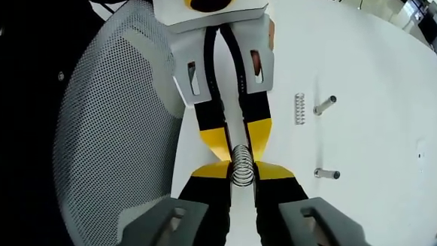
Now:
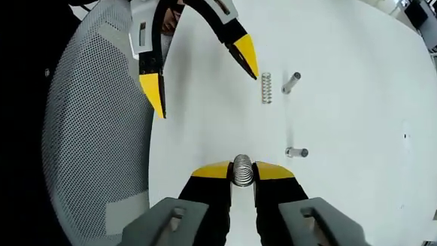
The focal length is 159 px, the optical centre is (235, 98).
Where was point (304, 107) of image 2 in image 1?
[333, 129]
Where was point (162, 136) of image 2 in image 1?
[190, 153]
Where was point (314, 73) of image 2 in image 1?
[343, 93]
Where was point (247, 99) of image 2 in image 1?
[281, 119]
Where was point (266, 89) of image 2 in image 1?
[300, 110]
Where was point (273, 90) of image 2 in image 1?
[306, 111]
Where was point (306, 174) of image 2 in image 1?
[332, 194]
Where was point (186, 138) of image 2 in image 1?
[216, 157]
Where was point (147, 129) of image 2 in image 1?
[171, 143]
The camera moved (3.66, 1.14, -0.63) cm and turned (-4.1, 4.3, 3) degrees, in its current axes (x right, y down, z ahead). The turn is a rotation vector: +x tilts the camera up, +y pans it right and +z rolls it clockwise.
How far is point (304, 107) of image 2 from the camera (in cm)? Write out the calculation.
Same point in image 1: (333, 129)
Lens distortion: too large to triangulate
Estimated depth ≈ 25.9 cm
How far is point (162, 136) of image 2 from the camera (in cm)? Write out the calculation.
Same point in image 1: (190, 153)
Lens distortion: too large to triangulate
Estimated depth ≈ 23.9 cm
